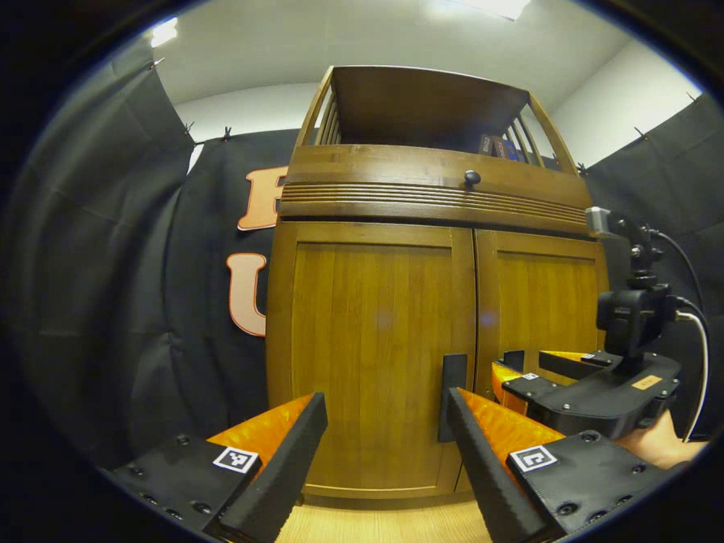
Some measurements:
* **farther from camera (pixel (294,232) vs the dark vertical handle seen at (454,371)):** pixel (294,232)
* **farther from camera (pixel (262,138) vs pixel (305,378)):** pixel (262,138)
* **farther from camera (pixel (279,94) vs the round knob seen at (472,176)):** pixel (279,94)
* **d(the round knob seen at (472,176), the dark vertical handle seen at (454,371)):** 287mm
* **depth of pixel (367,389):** 282mm
